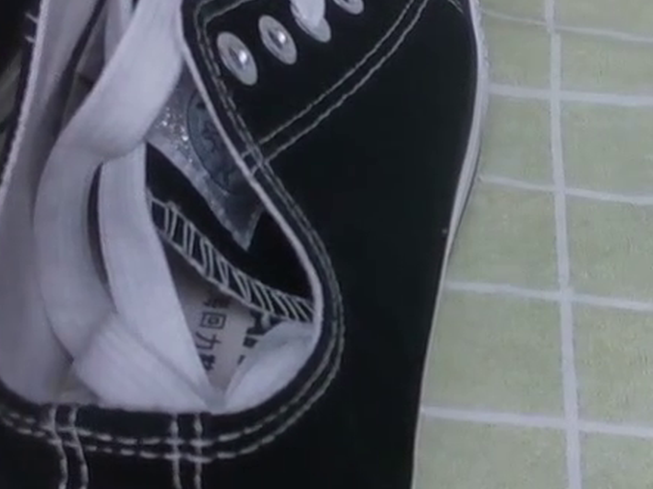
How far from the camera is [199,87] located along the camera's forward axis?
0.237 meters

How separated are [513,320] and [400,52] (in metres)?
0.064

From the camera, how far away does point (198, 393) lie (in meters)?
0.226

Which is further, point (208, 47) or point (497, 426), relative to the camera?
point (497, 426)

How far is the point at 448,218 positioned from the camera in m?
0.282

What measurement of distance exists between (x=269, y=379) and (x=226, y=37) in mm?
66

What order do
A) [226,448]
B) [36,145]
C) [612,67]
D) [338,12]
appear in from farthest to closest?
[612,67], [338,12], [36,145], [226,448]

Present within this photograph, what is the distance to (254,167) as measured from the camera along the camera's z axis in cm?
23.4

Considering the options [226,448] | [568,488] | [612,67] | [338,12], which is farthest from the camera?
[612,67]

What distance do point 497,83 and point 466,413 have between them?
0.123m

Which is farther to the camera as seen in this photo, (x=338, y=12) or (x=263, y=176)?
(x=338, y=12)

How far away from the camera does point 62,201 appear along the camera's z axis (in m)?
0.239

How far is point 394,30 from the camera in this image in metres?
0.301

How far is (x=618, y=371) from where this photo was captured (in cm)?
28.7

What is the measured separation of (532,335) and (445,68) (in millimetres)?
65

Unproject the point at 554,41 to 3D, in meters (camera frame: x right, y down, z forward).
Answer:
(0.066, -0.059, 0.386)

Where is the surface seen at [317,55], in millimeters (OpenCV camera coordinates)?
(-1, -38, 273)

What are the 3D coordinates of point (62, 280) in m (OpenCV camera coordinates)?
(-0.044, 0.006, 0.238)

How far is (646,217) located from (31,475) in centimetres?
20.0

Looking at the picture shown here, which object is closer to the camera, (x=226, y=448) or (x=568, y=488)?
(x=226, y=448)

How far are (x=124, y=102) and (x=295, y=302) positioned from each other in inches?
1.73

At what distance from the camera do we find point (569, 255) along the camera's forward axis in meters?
0.316

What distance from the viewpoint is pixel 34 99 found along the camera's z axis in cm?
22.5
